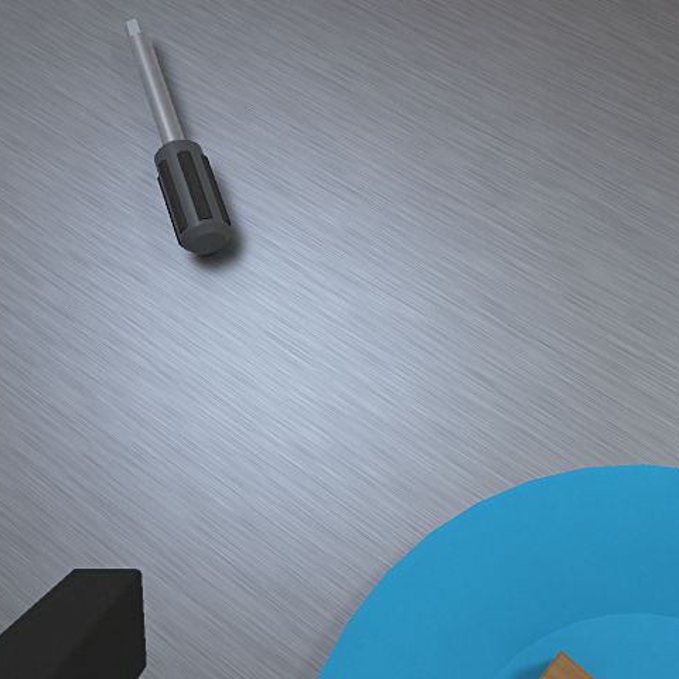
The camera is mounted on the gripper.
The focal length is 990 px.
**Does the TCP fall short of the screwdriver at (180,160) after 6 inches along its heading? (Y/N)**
Y.

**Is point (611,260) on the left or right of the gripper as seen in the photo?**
right

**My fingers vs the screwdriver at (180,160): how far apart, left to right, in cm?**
13.3 to the left

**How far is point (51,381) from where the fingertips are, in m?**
0.347

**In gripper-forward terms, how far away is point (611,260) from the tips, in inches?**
11.8

